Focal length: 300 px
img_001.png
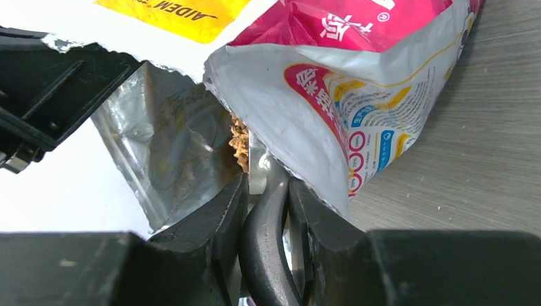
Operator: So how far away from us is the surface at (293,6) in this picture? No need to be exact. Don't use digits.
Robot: One hundred eighty-three millimetres.
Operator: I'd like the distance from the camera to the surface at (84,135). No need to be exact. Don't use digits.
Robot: Six hundred thirty-five millimetres.
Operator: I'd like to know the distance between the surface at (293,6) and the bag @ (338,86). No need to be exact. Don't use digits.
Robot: Fifty-seven millimetres.
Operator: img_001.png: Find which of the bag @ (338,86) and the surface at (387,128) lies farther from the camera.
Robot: The surface at (387,128).
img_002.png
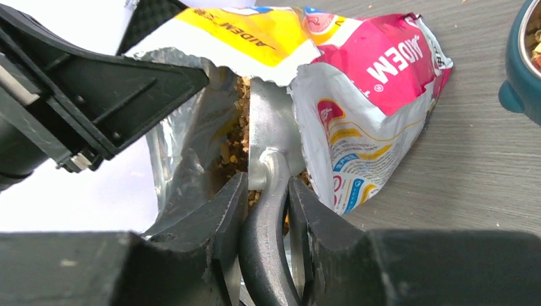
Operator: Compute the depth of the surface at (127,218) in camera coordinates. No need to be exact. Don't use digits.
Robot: Seven hundred twenty-two millimetres.
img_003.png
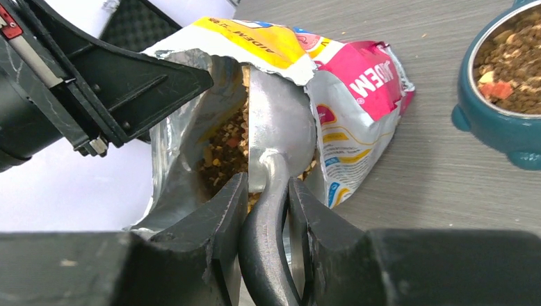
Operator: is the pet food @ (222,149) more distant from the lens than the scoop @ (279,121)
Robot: Yes.
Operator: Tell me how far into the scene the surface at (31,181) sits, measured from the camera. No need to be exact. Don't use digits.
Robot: Five hundred ninety-nine millimetres.
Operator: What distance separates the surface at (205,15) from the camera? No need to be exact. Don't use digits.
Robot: Eight hundred thirty millimetres.
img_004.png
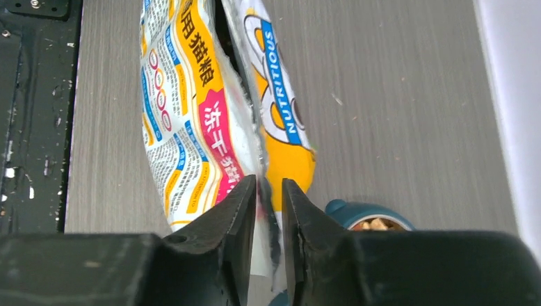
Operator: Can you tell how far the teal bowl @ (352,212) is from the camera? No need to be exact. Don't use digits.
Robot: Four hundred three millimetres.
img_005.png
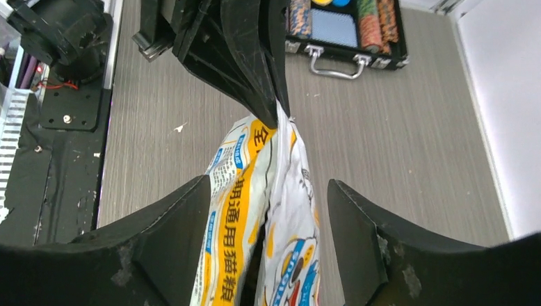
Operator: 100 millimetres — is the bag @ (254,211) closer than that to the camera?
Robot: No.
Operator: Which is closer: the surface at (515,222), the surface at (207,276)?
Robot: The surface at (207,276).
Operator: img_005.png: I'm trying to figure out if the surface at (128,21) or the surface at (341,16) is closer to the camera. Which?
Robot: The surface at (128,21).
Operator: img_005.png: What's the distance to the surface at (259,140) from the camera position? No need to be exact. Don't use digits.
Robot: Two hundred thirty-eight millimetres.
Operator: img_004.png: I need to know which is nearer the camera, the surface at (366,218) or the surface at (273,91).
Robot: The surface at (273,91).
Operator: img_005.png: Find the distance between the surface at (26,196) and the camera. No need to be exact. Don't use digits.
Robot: Three hundred seventy-nine millimetres.
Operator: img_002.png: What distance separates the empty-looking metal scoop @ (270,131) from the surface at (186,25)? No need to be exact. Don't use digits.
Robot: Eighty-seven millimetres.
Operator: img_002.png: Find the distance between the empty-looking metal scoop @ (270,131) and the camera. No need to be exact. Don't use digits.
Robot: One hundred sixty millimetres.
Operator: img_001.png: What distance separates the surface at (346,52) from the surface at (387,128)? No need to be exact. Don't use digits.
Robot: One hundred thirteen millimetres.
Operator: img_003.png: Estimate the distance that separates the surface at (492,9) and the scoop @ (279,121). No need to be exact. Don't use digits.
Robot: Three hundred eighty-five millimetres.
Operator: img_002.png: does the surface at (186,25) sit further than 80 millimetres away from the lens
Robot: Yes.
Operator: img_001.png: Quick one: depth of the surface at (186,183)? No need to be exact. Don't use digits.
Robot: Two hundred fifty-nine millimetres.
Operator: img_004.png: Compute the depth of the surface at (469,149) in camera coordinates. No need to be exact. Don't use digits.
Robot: Five hundred thirty millimetres.
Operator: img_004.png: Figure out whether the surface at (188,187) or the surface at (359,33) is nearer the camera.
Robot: The surface at (188,187).
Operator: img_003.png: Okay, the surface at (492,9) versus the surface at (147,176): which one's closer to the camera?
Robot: The surface at (492,9).
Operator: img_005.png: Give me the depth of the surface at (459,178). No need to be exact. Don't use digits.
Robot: Five hundred seventy-one millimetres.
